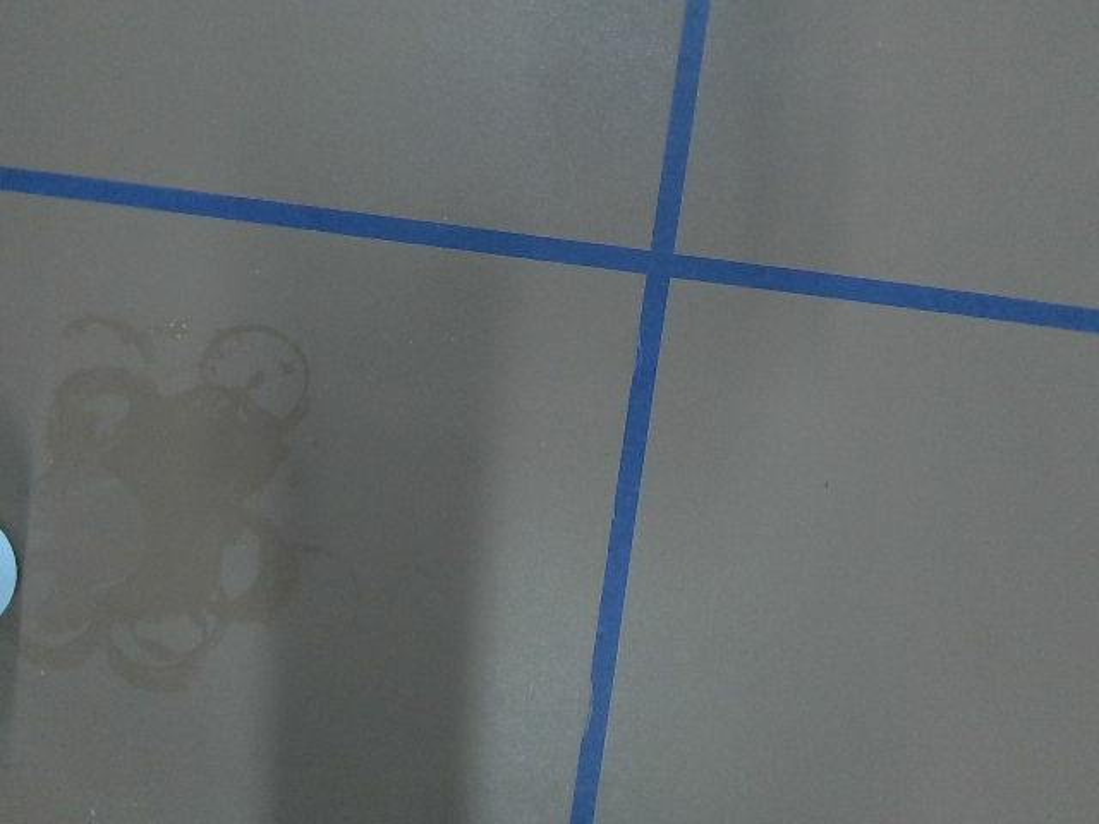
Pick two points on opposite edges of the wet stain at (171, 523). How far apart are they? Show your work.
True span ≈ 13.2 cm
Edge pixels: (154, 689), (186, 387)
Apparent span = √((186 − 154)² + (689 − 387)²) = 304 px
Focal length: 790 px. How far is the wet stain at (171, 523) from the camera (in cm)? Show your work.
Distance = focal length × true span ÷ apparent span = 790 × 13.2 ÷ 304 = 34.3 cm
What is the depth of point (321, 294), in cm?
33.8
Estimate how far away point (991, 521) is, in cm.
33.8
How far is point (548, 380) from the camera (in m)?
0.34
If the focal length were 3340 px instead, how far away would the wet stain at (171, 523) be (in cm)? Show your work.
Distance = focal length × true span ÷ apparent span = 3340 × 13.2 ÷ 304 = 145.0 cm
